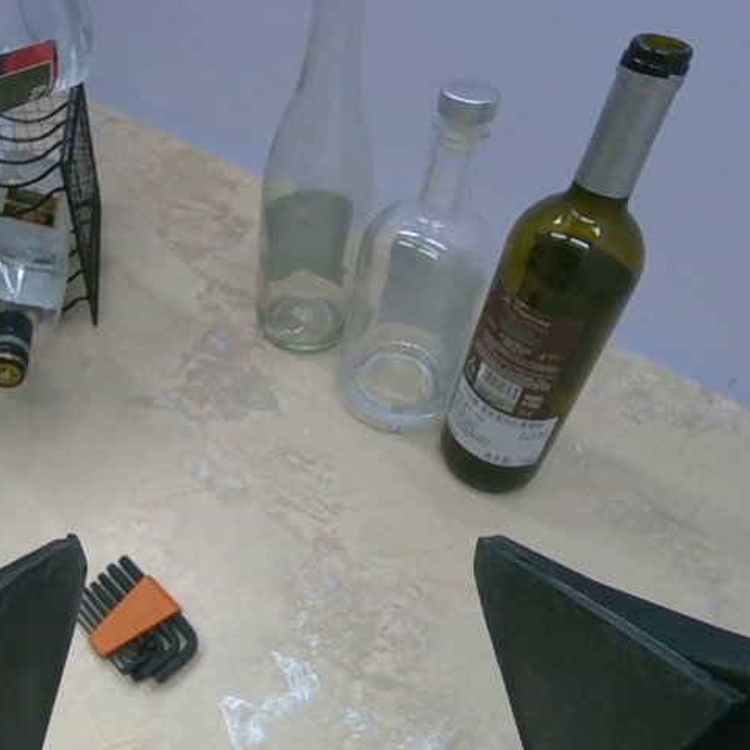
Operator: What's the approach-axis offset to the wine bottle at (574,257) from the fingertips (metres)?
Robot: about 0.216 metres
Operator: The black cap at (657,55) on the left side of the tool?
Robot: no
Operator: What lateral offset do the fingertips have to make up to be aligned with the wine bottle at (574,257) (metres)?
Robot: right 0.151 metres
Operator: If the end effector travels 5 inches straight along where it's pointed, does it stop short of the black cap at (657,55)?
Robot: yes
